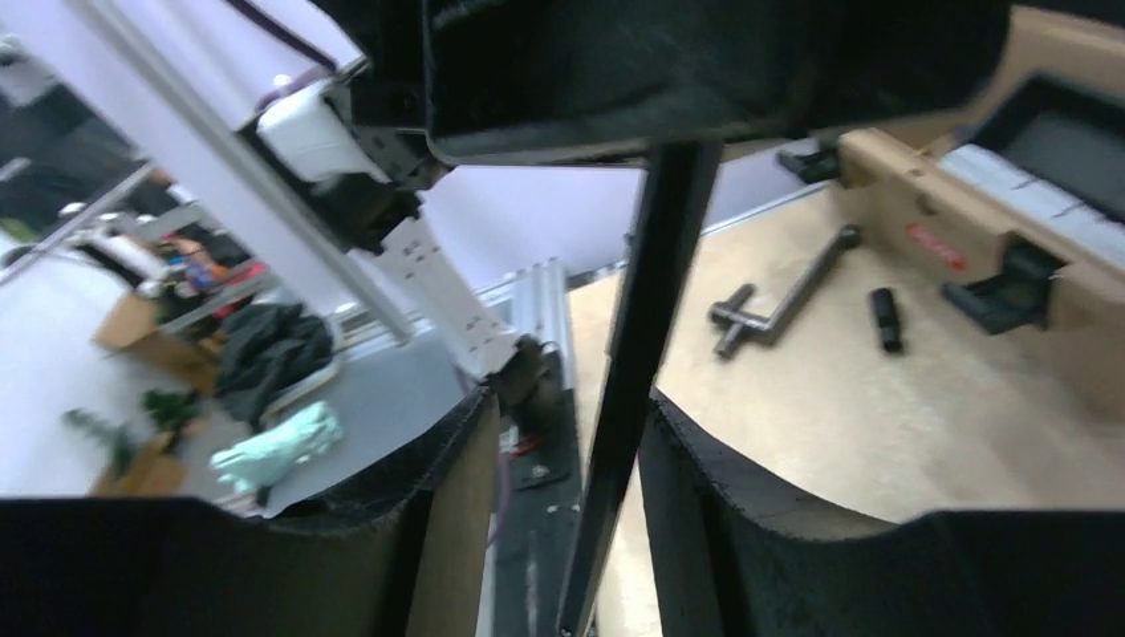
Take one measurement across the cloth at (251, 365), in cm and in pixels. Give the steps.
Real size ~ 18.4 cm
Endpoints: (218, 398), (302, 316)
Size in pixels = sqrt((302 - 218)**2 + (398 - 316)**2) = 117 px
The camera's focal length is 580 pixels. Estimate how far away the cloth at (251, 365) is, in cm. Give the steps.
Depth = focal length * real size / size in pixels = 580 * 18.4 / 117 = 91.2 cm
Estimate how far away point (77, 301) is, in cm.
238.7
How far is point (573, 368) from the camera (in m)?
0.78
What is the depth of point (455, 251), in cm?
93.9
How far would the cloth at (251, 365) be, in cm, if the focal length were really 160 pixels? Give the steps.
Depth = focal length * real size / size in pixels = 160 * 18.4 / 117 = 25.2 cm
